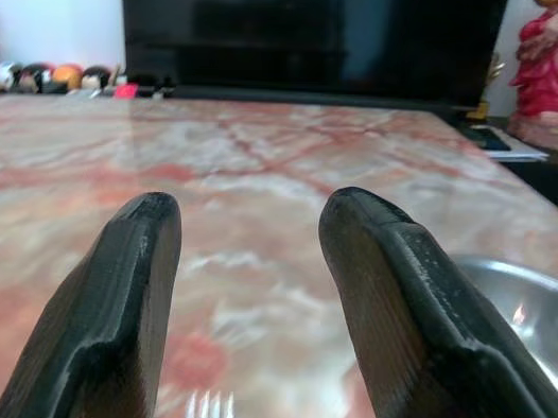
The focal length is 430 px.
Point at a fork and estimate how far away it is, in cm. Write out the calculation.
Position in the image: (207, 415)
Edge pixels: (185, 412), (233, 412)
Apparent span = 233 − 185 = 48 px
Physical span ≈ 2.5 cm
Depth = focal length × physical span / apparent span = 430 × 2.5 / 48 = 22.4 cm
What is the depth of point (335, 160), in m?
0.56
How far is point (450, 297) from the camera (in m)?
0.06
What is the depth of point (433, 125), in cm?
75.0
